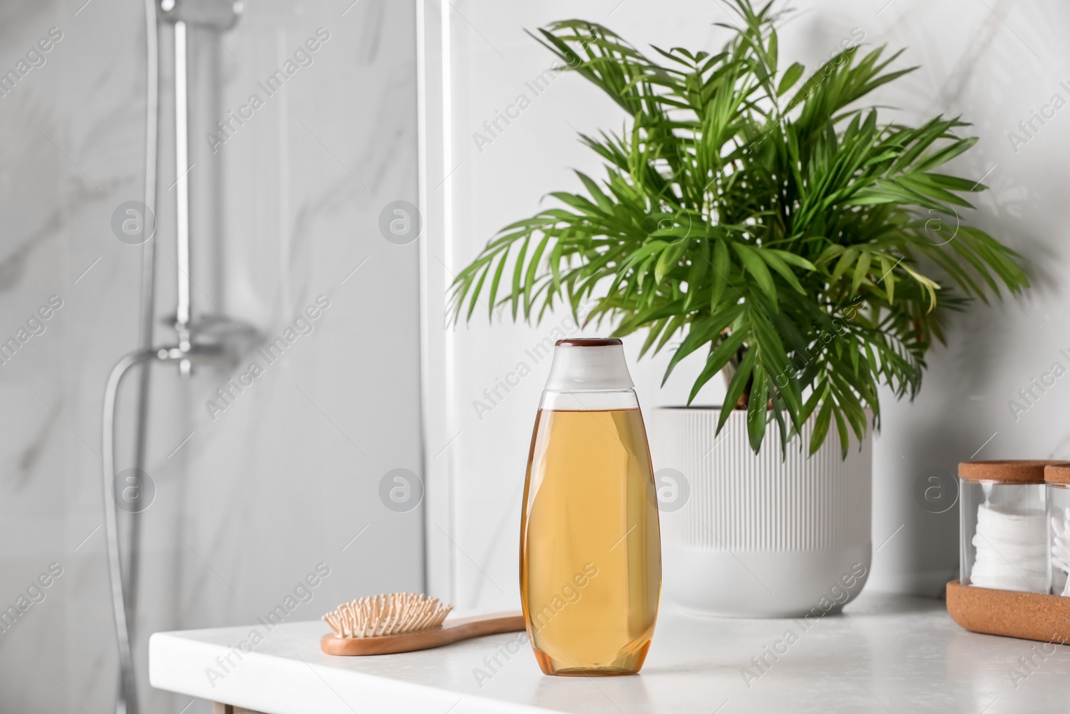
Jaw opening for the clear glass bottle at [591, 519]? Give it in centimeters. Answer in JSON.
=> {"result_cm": 8.1}
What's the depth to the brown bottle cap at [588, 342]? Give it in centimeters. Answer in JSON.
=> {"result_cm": 94.5}
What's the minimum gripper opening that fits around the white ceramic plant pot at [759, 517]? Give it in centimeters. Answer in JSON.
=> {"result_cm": 16.1}
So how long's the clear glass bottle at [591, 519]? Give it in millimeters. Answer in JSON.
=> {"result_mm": 201}
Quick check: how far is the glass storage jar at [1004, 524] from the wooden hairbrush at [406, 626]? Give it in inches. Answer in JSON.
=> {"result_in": 16.4}
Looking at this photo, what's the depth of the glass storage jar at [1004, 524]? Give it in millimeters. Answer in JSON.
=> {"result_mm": 1085}
